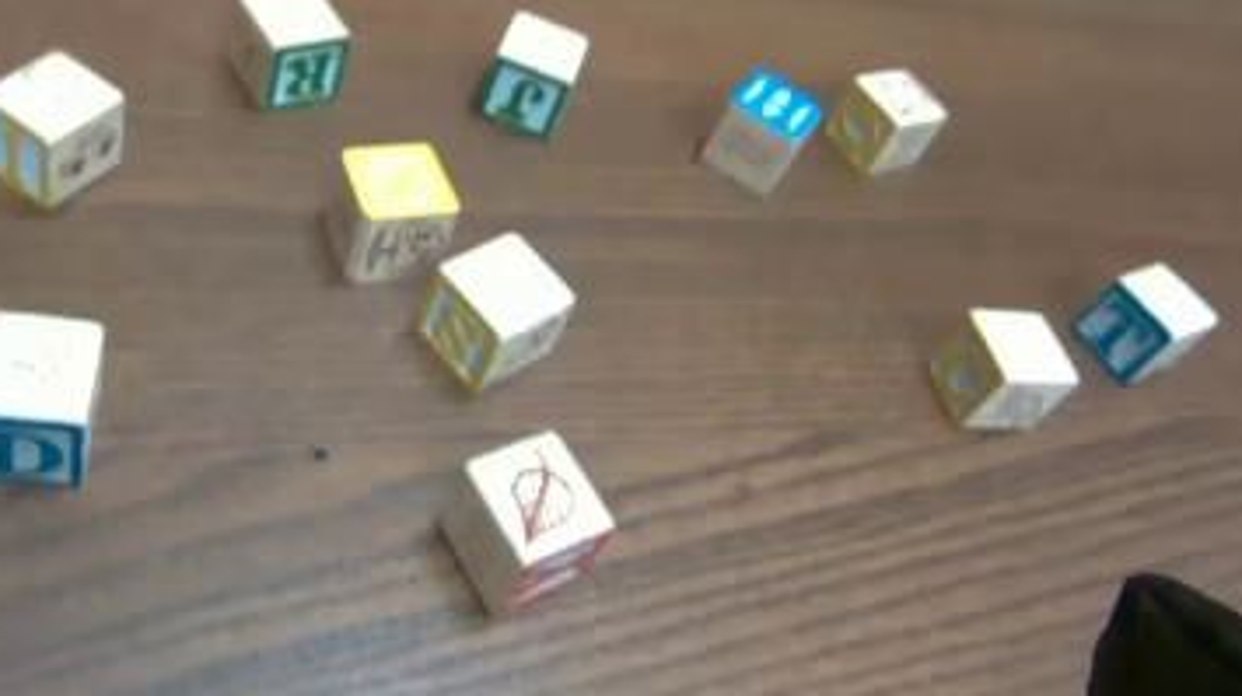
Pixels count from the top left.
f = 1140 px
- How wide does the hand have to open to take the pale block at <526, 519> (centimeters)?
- 3.9 cm
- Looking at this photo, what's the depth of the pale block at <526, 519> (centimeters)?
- 28.0 cm
